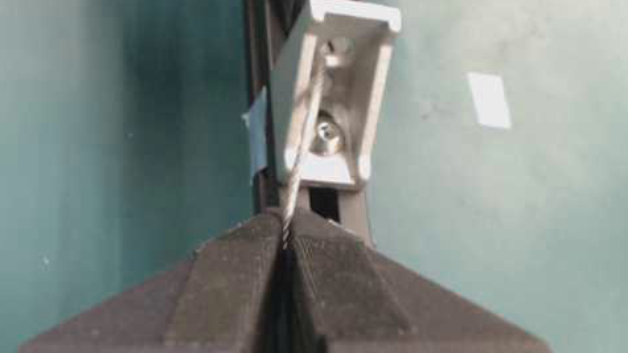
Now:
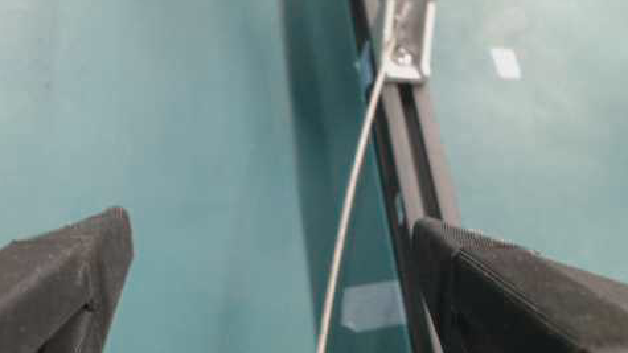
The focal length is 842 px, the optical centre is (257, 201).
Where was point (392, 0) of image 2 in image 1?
[312, 35]
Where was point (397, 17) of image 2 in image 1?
[321, 60]
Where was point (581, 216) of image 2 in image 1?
out of view
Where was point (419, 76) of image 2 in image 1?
[353, 179]
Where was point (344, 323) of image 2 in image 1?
out of view
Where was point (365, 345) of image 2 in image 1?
out of view
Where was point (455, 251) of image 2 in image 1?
on the gripper
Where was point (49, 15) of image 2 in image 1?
out of view
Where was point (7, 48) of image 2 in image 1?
out of view
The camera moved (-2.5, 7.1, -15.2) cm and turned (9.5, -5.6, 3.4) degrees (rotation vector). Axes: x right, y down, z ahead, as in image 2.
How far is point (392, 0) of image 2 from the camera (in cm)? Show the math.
Same point in image 1: (312, 35)
Lens distortion: small
Without the rotation = (312, 35) rotated by (-9.5, 5.6, -3.4) degrees = (388, 170)
Shift in y = 170 - 0 = 170 px
Pixels from centre = 170 - 201 = -31 px
Depth = (focal length × move down - pixels from centre × move ahead) / shift = (842 × 7.1 - (-31) × (-15.2)) / 170 = (5978.2 - 471.2) / 170 = 5507 / 170 = 32.4 cm
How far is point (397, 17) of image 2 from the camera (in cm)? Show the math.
Same point in image 1: (321, 60)
Lens distortion: small
Without the rotation = (321, 60) rotated by (-9.5, 5.6, -3.4) degrees = (399, 194)
Shift in y = 194 - 17 = 177 px
Pixels from centre = 194 - 201 = -7 px
Depth = (focal length × move down - pixels from centre × move ahead) / shift = (842 × 7.1 - (-7) × (-15.2)) / 177 = (5978.2 - 106.4) / 177 = 5871.8 / 177 = 33.2 cm
